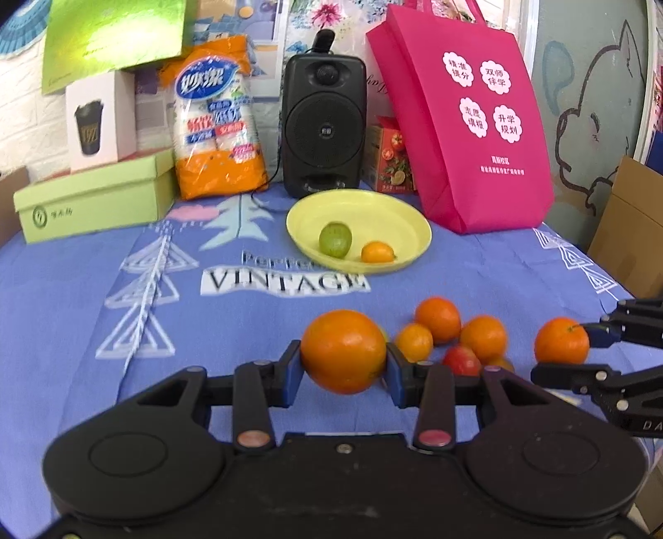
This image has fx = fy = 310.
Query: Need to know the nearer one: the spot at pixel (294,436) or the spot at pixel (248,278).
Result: spot at pixel (294,436)
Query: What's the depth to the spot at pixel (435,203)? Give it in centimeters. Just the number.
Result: 41.9
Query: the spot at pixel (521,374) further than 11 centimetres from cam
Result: Yes.
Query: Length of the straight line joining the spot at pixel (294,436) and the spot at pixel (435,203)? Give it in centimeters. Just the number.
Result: 40.9
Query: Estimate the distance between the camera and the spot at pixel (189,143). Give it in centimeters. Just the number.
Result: 39.7
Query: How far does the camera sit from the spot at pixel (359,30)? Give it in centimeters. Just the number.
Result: 44.0
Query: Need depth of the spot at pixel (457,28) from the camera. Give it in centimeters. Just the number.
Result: 40.9
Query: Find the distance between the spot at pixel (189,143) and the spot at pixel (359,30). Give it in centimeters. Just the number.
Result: 36.4
